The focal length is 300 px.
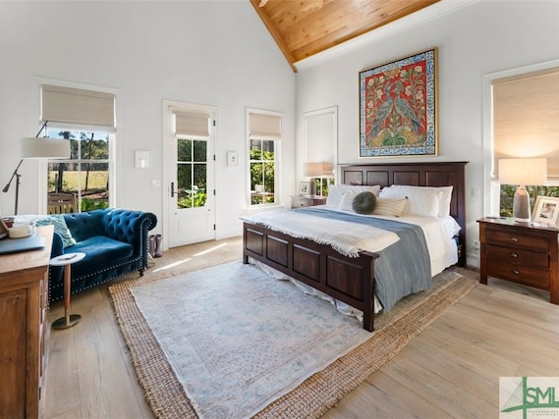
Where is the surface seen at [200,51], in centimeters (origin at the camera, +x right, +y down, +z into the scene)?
(-135, -273, 516)

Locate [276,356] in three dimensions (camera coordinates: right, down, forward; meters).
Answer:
(-0.02, 1.06, 2.14)

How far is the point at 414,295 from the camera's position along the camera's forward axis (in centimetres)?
308

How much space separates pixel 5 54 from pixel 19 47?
0.58 feet

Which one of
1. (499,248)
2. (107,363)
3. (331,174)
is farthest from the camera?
(331,174)

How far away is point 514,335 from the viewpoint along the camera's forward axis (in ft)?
7.69

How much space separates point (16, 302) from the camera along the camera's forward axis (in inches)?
59.6

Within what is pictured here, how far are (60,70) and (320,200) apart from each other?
433 cm

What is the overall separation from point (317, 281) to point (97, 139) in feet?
12.3

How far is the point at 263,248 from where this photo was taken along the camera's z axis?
3.75 m

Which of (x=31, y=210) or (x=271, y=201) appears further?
(x=271, y=201)

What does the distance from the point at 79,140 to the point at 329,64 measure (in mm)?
4476

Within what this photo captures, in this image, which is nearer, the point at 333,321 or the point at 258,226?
the point at 333,321

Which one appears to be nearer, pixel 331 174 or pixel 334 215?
pixel 334 215

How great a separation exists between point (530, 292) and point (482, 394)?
6.57 ft

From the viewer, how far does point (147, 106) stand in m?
4.69

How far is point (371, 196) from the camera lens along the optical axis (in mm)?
3866

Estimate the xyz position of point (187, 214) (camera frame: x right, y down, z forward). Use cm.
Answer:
(-162, 9, 527)

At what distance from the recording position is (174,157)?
199 inches

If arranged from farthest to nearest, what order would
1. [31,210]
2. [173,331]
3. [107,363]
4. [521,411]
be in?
[31,210] → [173,331] → [107,363] → [521,411]

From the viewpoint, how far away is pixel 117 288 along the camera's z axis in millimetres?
3357

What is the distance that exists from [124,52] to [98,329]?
12.8 feet

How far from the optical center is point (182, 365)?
6.76ft
